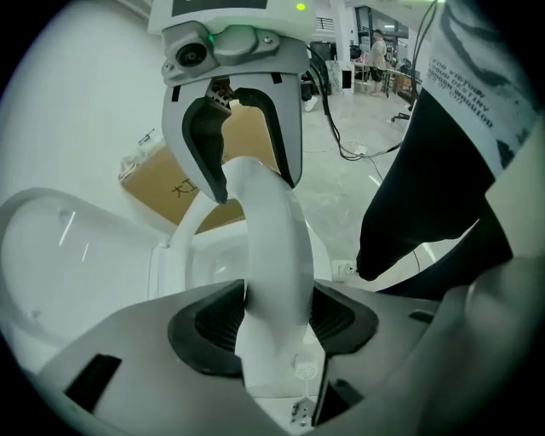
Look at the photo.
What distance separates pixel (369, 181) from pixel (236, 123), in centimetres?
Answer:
96.6 centimetres or so.
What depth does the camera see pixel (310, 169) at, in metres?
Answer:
Depth: 1.031 metres.
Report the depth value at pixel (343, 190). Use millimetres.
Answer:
Looks like 856 millimetres.
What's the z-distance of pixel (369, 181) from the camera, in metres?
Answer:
Approximately 0.832 metres.
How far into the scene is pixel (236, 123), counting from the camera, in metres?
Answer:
Estimated at 0.462 metres.
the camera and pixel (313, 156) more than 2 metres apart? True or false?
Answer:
false
